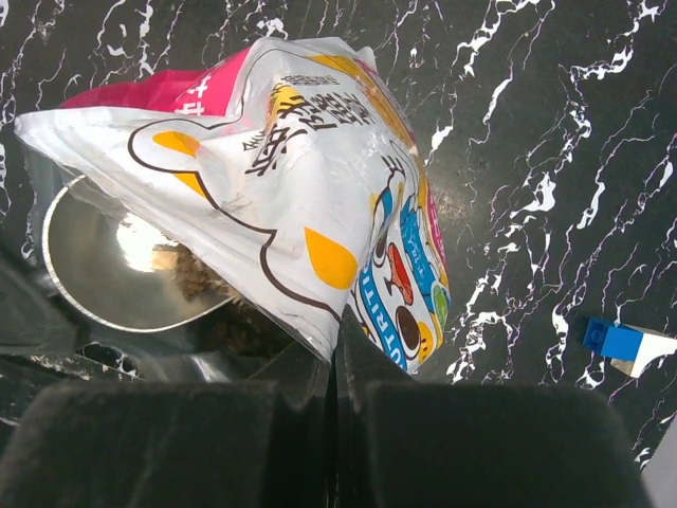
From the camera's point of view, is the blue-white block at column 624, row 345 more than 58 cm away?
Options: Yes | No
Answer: No
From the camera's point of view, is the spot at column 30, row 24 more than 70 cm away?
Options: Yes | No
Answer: No
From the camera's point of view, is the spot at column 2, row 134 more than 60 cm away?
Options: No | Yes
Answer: No
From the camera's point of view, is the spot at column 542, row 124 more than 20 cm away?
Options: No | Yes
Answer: Yes
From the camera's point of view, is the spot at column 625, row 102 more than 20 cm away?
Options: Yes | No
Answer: Yes
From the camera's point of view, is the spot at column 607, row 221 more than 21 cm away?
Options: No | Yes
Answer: Yes
